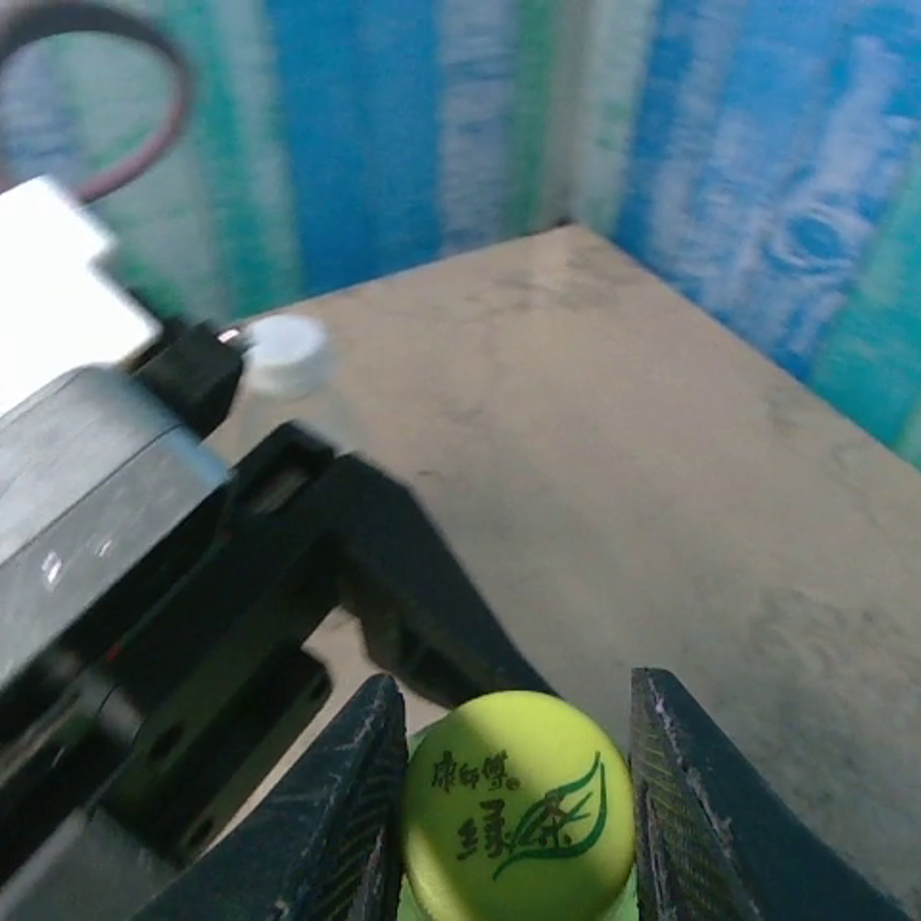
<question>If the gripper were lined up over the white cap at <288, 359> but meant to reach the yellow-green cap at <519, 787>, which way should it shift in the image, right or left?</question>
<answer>right</answer>
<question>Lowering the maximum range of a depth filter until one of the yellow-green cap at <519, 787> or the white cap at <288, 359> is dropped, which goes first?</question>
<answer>the white cap</answer>
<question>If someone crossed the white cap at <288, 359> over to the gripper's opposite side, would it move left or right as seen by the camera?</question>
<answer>right</answer>
